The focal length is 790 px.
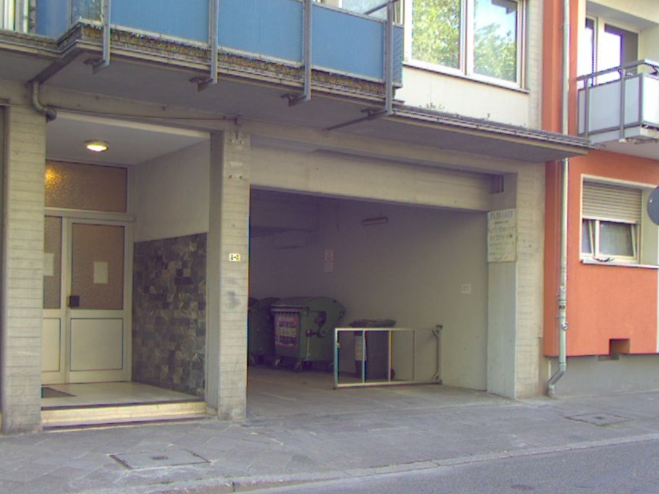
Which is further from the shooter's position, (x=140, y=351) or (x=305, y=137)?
(x=140, y=351)

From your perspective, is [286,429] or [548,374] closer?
[286,429]

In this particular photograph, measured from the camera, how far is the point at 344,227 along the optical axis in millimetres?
16056

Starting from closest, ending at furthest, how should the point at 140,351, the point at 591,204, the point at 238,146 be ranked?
1. the point at 238,146
2. the point at 140,351
3. the point at 591,204

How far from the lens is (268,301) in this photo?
53.6 feet

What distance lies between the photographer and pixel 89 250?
1092 centimetres

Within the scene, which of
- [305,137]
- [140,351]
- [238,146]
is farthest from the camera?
[140,351]

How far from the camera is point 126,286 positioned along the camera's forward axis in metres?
11.2

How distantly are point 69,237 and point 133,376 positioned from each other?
2.13 m

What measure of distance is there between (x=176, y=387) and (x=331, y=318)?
618cm

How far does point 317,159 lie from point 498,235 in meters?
3.46

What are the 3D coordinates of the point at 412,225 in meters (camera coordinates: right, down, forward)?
(1.44, -0.36, 14.55)

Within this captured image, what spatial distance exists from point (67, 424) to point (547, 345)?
780cm

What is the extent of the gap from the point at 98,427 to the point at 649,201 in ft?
27.2

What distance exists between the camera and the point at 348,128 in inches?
418

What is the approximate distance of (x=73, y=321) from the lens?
420 inches

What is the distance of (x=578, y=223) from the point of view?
14136 mm

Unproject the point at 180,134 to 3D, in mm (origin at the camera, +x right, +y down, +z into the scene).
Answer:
(-1868, -1343, 9694)

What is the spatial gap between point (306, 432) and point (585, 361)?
6805 mm

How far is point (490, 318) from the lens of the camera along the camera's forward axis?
1291cm

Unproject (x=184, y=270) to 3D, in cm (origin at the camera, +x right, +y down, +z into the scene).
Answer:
(-186, 28, 996)

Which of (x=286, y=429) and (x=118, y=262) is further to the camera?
(x=118, y=262)

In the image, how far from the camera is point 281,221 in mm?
16298
